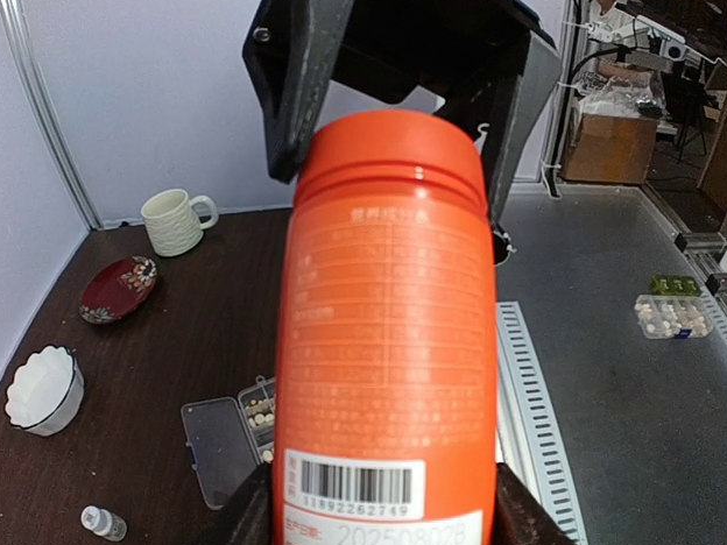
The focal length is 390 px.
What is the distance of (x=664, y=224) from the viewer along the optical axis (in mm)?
613

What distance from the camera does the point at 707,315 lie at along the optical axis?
0.44m

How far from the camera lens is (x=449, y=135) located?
0.09 m

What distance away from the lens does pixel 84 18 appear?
496mm

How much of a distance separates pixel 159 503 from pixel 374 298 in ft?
1.38

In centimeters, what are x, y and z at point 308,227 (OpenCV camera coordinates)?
(-1.2, -1.0, 8.3)

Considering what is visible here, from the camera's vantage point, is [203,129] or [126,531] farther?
[203,129]

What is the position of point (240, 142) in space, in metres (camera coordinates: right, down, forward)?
(-0.235, -0.247, 0.696)

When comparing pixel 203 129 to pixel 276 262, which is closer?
pixel 276 262

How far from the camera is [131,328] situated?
52.3 cm

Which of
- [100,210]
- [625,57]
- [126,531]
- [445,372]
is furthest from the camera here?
[100,210]

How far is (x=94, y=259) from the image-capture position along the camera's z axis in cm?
66.3

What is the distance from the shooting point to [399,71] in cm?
14.4

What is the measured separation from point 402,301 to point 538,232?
62.4cm

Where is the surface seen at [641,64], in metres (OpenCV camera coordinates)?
(0.506, -0.389, 0.527)

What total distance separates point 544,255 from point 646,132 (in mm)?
412

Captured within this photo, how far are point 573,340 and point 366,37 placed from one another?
455 mm

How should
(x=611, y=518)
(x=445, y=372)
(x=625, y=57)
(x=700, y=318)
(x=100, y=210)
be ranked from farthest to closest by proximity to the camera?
(x=100, y=210)
(x=625, y=57)
(x=700, y=318)
(x=611, y=518)
(x=445, y=372)

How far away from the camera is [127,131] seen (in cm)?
66.1

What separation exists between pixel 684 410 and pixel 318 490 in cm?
51.2

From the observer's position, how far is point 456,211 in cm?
8.0

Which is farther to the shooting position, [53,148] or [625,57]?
[53,148]

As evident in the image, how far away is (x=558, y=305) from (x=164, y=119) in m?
0.75
